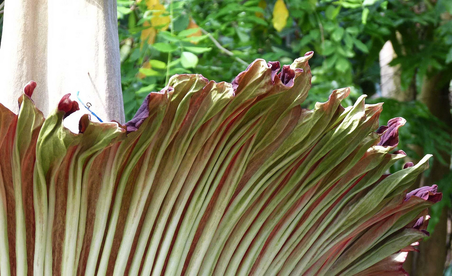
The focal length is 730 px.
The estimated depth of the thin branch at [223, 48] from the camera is 194 cm.
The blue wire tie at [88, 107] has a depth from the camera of 88 cm.
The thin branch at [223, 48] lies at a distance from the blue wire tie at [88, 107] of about 109 cm.
